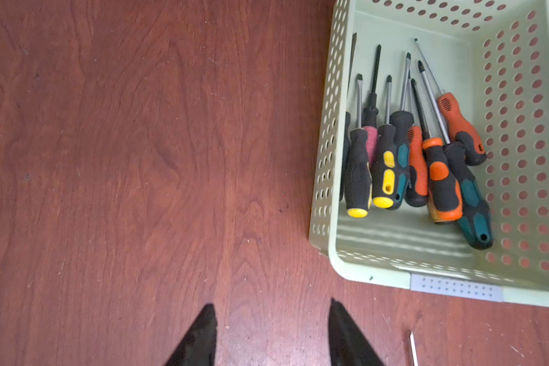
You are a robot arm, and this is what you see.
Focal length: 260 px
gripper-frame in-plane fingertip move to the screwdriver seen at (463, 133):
0.21 metres right / 0.02 metres down.
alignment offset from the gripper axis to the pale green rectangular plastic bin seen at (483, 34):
0.26 metres right / 0.07 metres up.
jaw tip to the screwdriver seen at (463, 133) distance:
0.31 metres.
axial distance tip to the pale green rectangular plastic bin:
0.30 metres.
